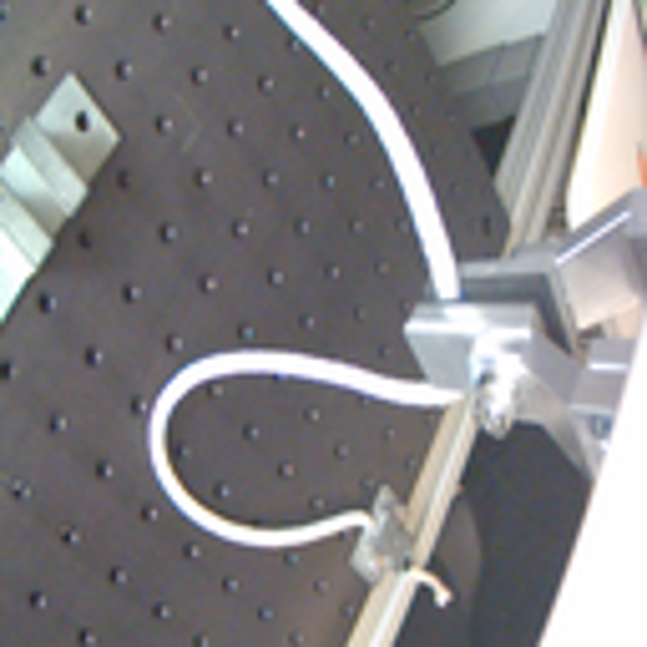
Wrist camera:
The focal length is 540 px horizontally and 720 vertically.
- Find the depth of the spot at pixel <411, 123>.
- around 12.1 inches
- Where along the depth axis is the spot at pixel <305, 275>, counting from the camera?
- around 10.4 inches
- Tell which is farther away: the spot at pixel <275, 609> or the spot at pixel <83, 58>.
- the spot at pixel <275, 609>
